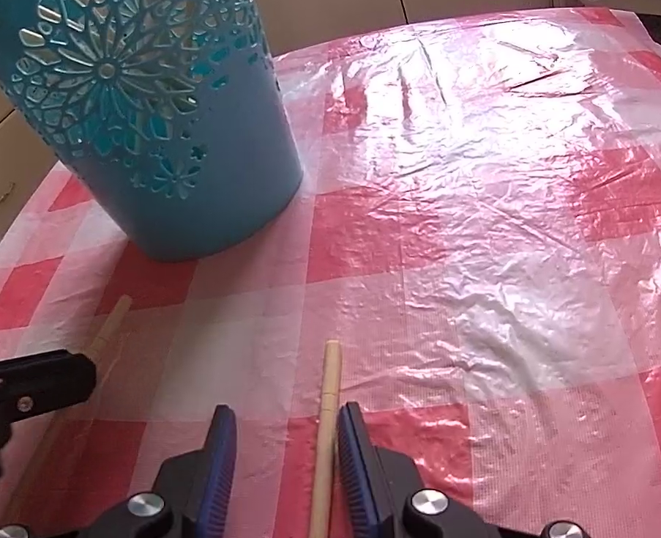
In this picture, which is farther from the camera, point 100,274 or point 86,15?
point 100,274

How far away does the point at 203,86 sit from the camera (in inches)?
6.15

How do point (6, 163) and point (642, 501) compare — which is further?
point (6, 163)

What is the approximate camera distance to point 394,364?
0.140m

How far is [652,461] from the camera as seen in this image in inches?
3.58

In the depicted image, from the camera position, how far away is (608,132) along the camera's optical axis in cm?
19.0

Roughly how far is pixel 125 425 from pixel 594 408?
0.160 meters

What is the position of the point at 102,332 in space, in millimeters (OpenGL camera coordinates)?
(-107, -29, -191)

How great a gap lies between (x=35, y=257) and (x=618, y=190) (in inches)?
13.45

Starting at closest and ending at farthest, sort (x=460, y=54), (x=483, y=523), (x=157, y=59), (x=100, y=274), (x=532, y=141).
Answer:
(x=483, y=523), (x=157, y=59), (x=532, y=141), (x=100, y=274), (x=460, y=54)

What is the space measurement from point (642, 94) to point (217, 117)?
0.239 m

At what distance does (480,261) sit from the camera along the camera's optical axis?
0.526 ft

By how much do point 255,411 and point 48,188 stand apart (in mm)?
307

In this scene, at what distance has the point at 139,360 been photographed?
171mm

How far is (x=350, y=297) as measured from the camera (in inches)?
6.52

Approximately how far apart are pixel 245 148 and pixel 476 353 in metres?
0.123

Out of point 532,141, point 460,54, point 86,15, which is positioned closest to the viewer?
point 86,15

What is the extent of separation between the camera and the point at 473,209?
0.180 m

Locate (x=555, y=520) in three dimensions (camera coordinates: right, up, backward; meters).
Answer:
(0.059, -0.062, -0.091)

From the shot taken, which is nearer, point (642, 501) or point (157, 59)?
point (642, 501)

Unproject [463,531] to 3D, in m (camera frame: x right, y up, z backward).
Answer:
(0.025, -0.046, -0.069)

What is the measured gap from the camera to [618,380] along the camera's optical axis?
0.366 ft

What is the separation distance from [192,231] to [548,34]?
29.4cm
